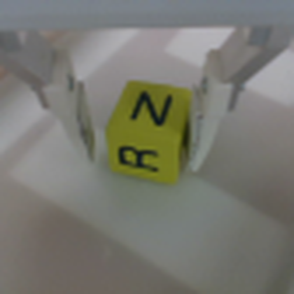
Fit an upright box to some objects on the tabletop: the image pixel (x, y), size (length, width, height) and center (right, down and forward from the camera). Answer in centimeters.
yellow letter cube: [148, 124]; [3.7, 3.6, 3.6]; [0.2, -0.6, 18.5] cm

